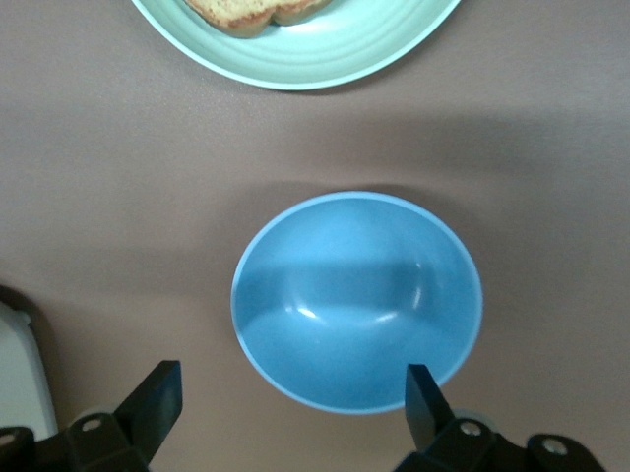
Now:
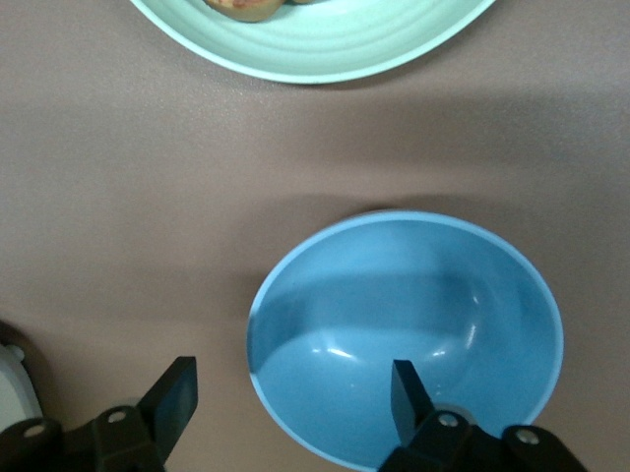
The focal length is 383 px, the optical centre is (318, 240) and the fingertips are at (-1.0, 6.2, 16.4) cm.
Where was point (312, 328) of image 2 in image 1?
[287, 296]
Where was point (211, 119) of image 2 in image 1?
[206, 116]
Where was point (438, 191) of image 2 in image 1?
[393, 181]
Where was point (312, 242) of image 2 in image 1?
[286, 215]
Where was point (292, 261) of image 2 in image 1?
[269, 231]
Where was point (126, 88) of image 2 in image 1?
[135, 87]
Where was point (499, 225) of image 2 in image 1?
[444, 211]
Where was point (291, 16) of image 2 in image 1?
[275, 35]
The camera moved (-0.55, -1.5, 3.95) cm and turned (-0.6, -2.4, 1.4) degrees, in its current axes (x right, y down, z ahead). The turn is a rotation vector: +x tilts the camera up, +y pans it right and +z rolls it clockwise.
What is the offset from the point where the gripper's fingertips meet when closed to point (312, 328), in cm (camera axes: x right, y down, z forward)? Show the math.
Same point in image 1: (287, 296)
Lens distortion: small
Without the rotation = (287, 296) rotated by (0.6, 2.4, -1.4) degrees = (304, 292)
Shift in y = 292 - 328 = -36 px
Pixels from centre = 292 - 240 = 52 px
Depth = (focal length · move down - pixels from centre · move ahead) / shift = (383 · (-1.5) - 52 · 3.95) / (-36) = (-574.5 - 205.4) / (-36) = -779.9 / (-36) = 21.7 cm
Right of the camera = (x - centre x) · depth / focal length = (312 - 318) · 21.7 / 383 = -0.3 cm
Down from the camera = (y - centre y) · depth / focal length = (328 - 240) · 21.7 / 383 = 5.0 cm
Offset = (right, down, depth) - fingertips = (-0.3, 5.0, 21.7) - (-1.0, 6.2, 16.4) = (0.7, -1.2, 5.3) cm
Is that point where the fingertips would close? no
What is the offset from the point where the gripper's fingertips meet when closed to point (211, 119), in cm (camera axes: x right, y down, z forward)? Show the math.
Same point in image 1: (206, 116)
Lens distortion: small
Without the rotation = (206, 116) rotated by (0.6, 2.4, -1.4) degrees = (220, 116)
Shift in x = 220 - 211 = 9 px, too small to triangulate
Estimated depth ≈ 19.3 cm
Right of the camera = (x - centre x) · depth / focal length = (211 - 318) · 19.3 / 383 = -5.4 cm
Down from the camera = (y - centre y) · depth / focal length = (119 - 240) · 19.3 / 383 = -6.1 cm
Offset = (right, down, depth) - fingertips = (-5.4, -6.1, 19.3) - (-1.0, 6.2, 16.4) = (-4.4, -12.3, 2.9) cm
Is that point where the fingertips would close? no
